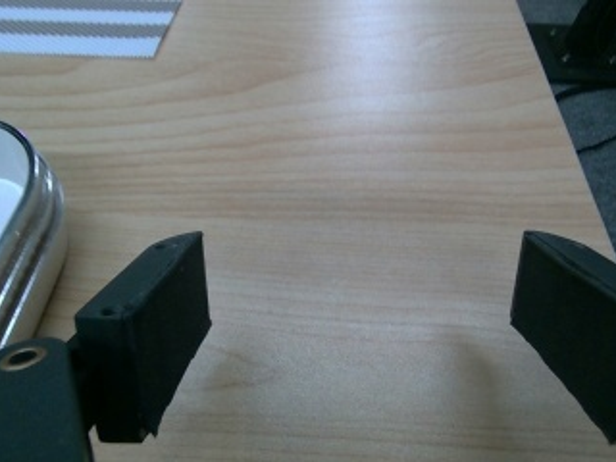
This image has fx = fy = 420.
I'd like to know the distance between point 586,274 and point 564,64. Answer in m. Leave out the unit.
1.551
What distance is point 378,385 from the camera at? Answer in m. Leave out the unit.
0.107
What's the camera's distance to point 160,443? Answer in m. Leave out the unit.
0.102
Point 160,443 and point 582,328: distance? Answer in m. Leave out the unit.
0.096
what is distance of point 572,122 to the camera
Answer in m. Leave out the unit.
1.198
